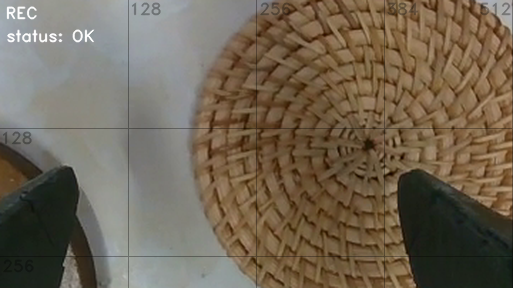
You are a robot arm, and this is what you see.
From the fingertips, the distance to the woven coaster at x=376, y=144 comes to 4.5 centimeters.
